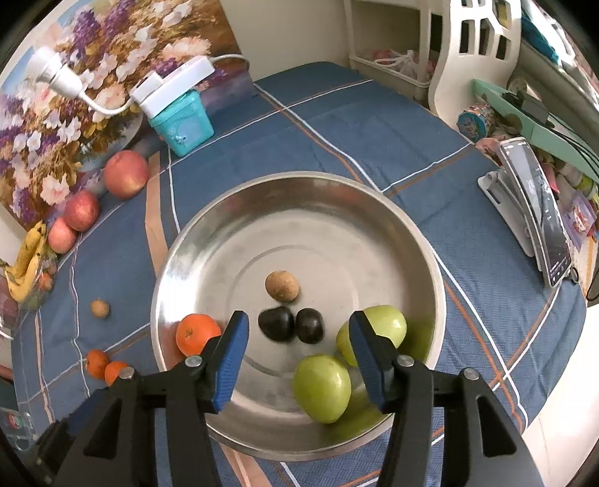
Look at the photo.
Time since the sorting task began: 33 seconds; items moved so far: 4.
**Which is nearest the camera out of pixel (235,370) and the brown longan located at (281,286)?**
pixel (235,370)

**Which is closer: the teal box located at (182,121), the steel bowl located at (374,207)?**
steel bowl

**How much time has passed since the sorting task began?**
33 seconds have passed since the sorting task began.

**Pixel (322,134) vs pixel (244,366): how much deeper into the scene is the first, in inches? Number only.**
4.5

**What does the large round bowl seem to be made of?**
Shiny metal, likely stainless steel

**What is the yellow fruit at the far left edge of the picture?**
It is a bunch of bananas.

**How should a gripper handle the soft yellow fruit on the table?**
Hold it gently with light pressure so that it doesn't bruise.

